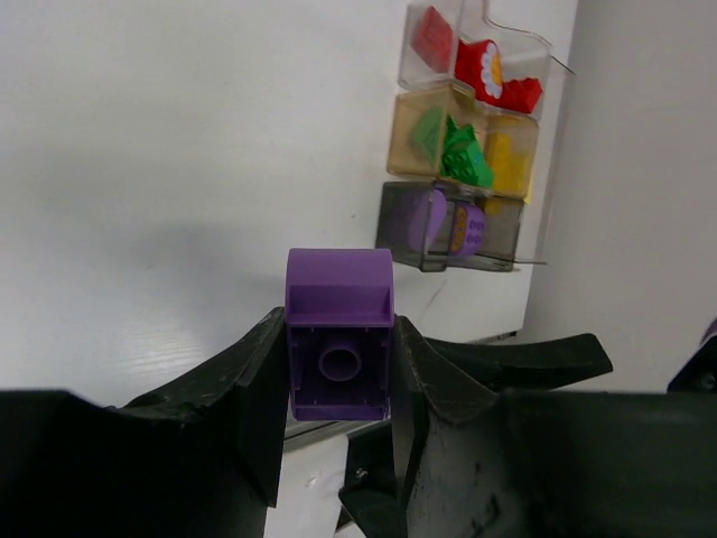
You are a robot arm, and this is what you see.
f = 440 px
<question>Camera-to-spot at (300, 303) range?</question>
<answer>13.0 cm</answer>
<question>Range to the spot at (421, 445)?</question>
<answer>7.1 cm</answer>
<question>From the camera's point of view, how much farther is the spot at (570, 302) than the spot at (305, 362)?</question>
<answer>52.1 cm</answer>
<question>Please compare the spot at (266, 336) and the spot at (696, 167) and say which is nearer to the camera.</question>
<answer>the spot at (266, 336)</answer>
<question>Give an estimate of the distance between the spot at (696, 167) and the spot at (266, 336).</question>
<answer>63.1 cm</answer>
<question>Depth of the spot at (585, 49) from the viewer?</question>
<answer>63.3 cm</answer>
